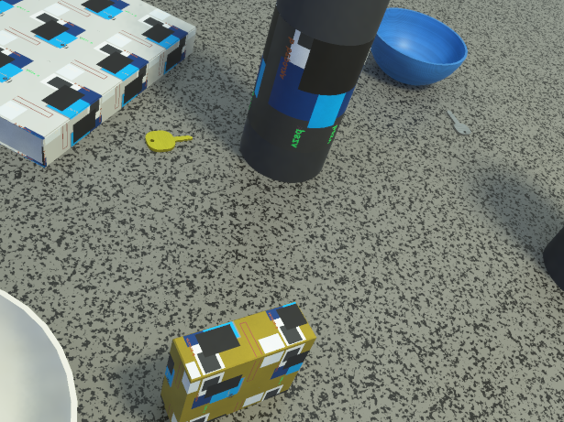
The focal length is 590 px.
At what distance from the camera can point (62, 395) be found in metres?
0.327

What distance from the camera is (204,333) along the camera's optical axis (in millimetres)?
354

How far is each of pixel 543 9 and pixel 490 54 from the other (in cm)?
26.5

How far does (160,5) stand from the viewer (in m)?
0.740

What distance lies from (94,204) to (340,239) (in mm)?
217

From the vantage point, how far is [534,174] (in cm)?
69.1

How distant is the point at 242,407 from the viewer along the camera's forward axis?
0.406 m

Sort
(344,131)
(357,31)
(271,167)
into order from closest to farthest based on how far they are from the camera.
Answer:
(357,31) < (271,167) < (344,131)

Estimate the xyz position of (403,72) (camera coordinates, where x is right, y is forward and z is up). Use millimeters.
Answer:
(146, 717, 168)

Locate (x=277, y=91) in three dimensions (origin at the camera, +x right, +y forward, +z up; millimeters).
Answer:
(-4, 511, 103)

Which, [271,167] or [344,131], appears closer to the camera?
[271,167]

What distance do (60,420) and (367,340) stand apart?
0.241m

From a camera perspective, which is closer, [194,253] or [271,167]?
[194,253]

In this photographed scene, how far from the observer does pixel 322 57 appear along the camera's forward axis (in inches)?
18.71

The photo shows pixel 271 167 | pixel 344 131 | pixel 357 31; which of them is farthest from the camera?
pixel 344 131

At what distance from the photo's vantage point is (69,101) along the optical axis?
52.9 cm

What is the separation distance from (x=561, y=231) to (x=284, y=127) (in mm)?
291

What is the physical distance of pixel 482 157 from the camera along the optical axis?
688mm

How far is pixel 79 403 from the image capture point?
0.384 metres

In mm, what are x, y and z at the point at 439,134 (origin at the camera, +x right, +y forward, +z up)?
(186, 699, 91)

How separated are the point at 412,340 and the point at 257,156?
0.724 ft

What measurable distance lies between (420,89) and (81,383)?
55.0cm

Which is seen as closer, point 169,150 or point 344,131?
point 169,150
